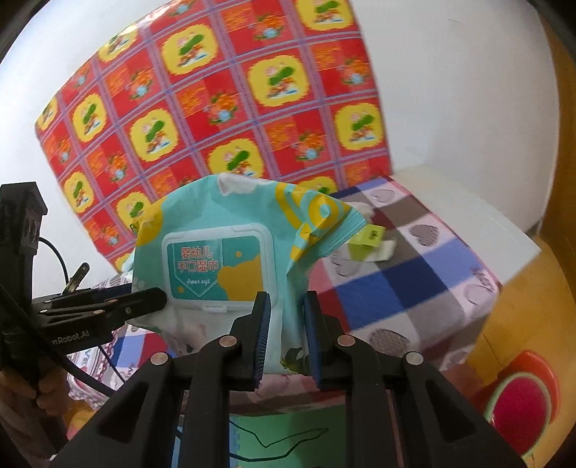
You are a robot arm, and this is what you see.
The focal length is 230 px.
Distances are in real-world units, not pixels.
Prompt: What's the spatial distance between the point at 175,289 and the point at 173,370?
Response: about 10.7 centimetres

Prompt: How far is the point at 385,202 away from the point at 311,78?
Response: about 30.4 centimetres

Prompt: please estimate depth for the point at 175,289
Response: about 15.8 centimetres

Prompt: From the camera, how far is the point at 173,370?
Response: about 6.2 centimetres

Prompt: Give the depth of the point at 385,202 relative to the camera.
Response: about 43.7 centimetres

